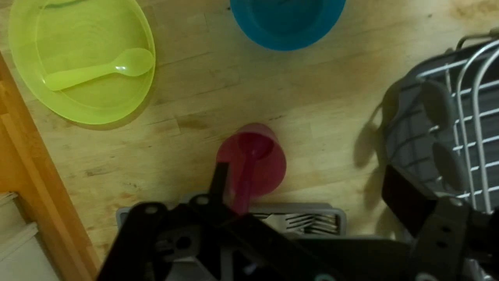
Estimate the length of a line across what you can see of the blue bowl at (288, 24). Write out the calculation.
Real span ≈ 10.1 cm
Edges: (238, 25), (333, 25)
Span in the image = 333 - 238 = 95 px
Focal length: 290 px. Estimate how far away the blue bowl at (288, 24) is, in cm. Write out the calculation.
Distance from the camera = focal length × real span / span in the image = 290 × 10.1 / 95 = 30.8 cm
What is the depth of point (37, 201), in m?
1.612
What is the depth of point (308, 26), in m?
0.335
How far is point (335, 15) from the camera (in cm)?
30.1
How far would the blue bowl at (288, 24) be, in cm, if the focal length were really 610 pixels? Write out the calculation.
Distance from the camera = focal length × real span / span in the image = 610 × 10.1 / 95 = 64.9 cm
